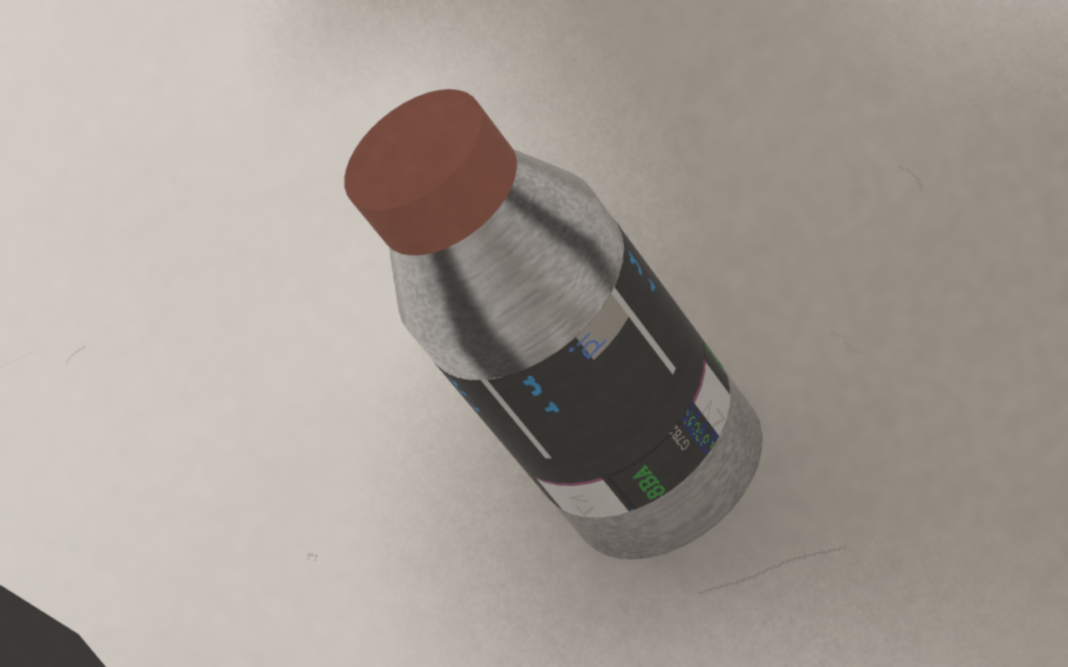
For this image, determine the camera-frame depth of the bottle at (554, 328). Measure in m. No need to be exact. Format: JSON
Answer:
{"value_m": 0.51}
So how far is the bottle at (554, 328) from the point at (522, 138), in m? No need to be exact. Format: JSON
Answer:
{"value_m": 0.17}
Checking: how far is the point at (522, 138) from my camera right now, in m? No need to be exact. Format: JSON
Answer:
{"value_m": 0.67}
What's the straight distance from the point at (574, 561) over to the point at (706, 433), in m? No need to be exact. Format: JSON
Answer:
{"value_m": 0.04}
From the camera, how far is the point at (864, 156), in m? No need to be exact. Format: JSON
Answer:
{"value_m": 0.60}
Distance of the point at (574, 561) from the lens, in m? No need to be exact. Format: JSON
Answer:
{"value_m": 0.56}
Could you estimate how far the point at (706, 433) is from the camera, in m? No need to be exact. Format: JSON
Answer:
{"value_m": 0.54}
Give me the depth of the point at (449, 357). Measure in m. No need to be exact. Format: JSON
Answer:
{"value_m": 0.52}
